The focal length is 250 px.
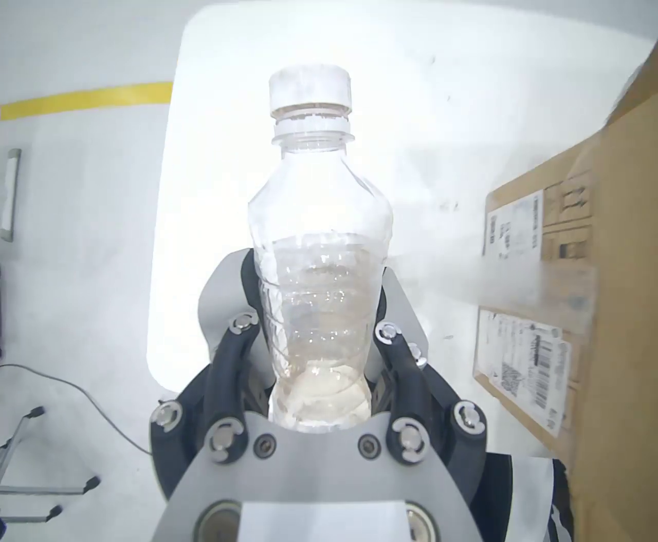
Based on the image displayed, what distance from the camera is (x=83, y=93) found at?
1034 mm

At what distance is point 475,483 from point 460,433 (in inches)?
0.48

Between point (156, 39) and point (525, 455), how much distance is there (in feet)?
5.758

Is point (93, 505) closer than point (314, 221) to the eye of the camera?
No

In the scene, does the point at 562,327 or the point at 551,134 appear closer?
the point at 562,327

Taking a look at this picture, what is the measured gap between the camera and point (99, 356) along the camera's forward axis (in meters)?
1.081

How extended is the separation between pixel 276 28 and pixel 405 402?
1.516ft

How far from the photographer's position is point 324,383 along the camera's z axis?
106mm

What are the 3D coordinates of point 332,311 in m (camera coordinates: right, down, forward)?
(0.005, 0.015, 0.096)

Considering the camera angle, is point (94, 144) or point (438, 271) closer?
point (438, 271)

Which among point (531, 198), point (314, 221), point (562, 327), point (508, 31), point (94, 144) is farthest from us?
point (94, 144)

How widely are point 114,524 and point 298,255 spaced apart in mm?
2008

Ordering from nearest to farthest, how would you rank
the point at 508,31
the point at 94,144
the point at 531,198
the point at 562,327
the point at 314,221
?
the point at 314,221
the point at 562,327
the point at 531,198
the point at 508,31
the point at 94,144

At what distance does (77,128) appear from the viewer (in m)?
1.044

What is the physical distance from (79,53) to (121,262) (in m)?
1.063

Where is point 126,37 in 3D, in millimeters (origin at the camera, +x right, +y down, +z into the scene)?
(-891, -1079, 998)

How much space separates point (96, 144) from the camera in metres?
1.035

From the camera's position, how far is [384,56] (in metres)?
0.305

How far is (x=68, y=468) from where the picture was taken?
3.744 ft

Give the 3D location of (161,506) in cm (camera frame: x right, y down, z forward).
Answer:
(-77.0, 112.7, 108.1)

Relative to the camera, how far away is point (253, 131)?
13.08 inches

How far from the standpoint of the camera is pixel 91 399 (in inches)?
43.24

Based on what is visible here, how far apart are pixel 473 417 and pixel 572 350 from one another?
0.519 ft
